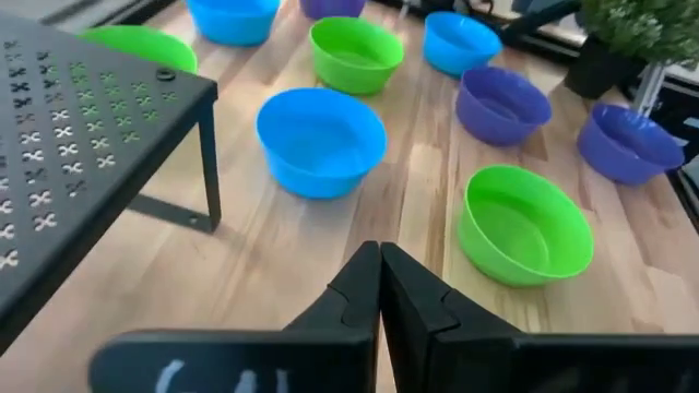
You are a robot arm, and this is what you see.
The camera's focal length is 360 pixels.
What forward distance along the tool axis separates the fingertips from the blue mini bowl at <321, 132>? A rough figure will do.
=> 29 centimeters in the pointing direction.
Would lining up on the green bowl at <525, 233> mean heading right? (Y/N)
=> Y
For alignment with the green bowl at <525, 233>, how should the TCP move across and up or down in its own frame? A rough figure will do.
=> You'd move 17 centimeters right and 10 centimeters down.
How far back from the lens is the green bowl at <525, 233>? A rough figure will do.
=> It's roughly 37 centimeters from the lens.
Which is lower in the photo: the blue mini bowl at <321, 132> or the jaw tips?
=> The jaw tips are lower in the photo.
